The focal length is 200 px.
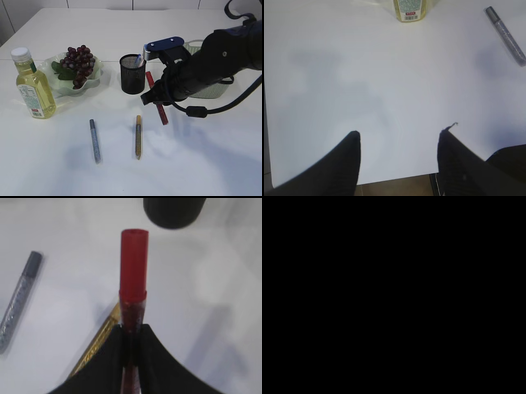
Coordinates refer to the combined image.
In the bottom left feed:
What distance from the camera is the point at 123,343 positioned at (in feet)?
0.344

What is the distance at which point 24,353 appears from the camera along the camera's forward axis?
23.9 cm

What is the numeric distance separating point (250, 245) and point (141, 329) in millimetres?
219

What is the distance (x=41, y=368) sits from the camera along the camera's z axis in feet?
0.766

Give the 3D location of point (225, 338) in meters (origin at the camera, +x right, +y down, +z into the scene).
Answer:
(0.105, 0.057, 0.229)

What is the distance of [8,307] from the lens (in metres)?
0.242

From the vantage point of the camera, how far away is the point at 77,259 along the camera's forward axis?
0.265 metres

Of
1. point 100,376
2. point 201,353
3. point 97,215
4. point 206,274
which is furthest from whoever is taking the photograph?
point 97,215

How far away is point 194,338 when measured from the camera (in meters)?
0.231

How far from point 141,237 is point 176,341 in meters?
0.174

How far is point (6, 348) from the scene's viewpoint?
9.50 inches

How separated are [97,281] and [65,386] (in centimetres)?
19.8

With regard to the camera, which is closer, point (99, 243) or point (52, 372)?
point (52, 372)

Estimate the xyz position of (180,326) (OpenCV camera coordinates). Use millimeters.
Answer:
(57, 45, 235)

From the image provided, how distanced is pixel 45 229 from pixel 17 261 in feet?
0.188

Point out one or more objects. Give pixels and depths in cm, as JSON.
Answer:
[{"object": "red cap", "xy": [134, 265], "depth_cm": 8.9}]

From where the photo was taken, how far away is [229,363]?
22.2 cm

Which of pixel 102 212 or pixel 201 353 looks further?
pixel 102 212
